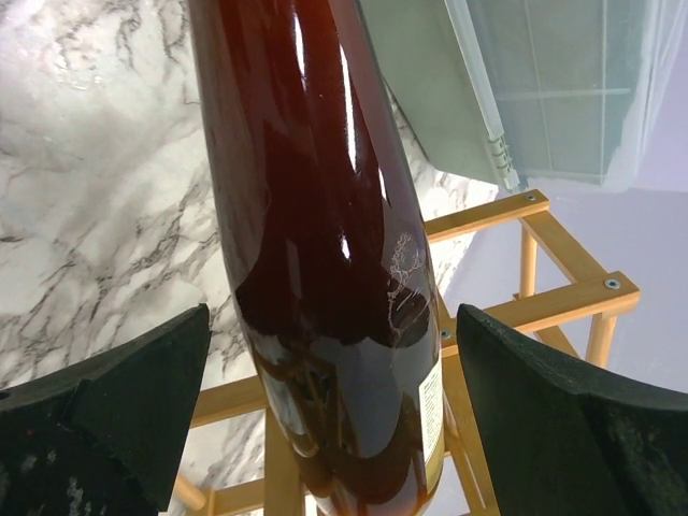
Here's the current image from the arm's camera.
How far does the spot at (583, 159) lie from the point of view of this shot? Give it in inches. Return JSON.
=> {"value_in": 14.7}
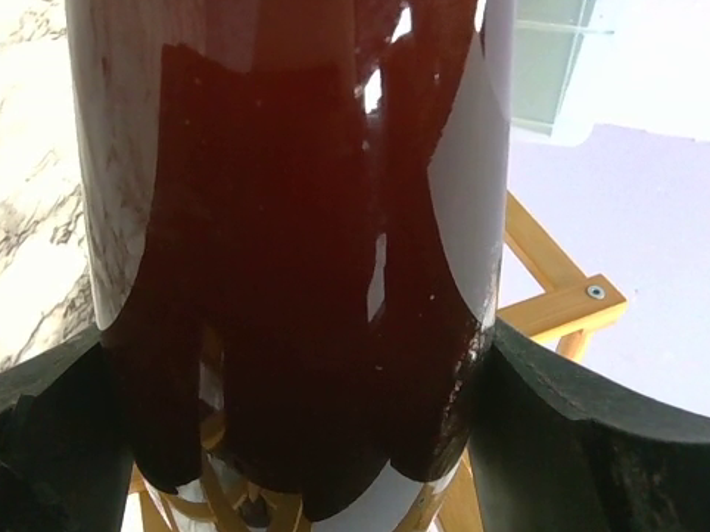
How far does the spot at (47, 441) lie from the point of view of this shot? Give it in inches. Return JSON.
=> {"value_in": 3.4}
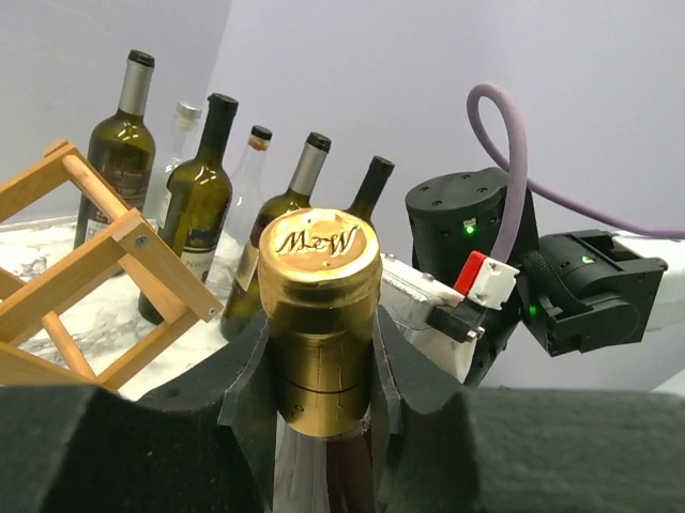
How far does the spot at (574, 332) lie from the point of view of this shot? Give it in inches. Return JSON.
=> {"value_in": 10.0}
